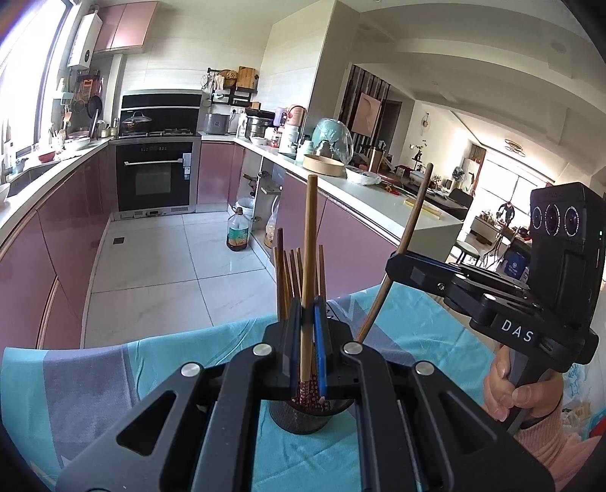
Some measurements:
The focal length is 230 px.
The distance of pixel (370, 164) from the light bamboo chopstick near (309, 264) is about 1.3 m.
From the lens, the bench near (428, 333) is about 0.4 m away.
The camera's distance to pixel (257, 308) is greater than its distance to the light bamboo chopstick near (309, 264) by 1.2 m.
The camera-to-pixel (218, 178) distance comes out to 2.2 m.
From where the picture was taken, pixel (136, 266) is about 1.3 m away.
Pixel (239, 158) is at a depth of 2.0 m.
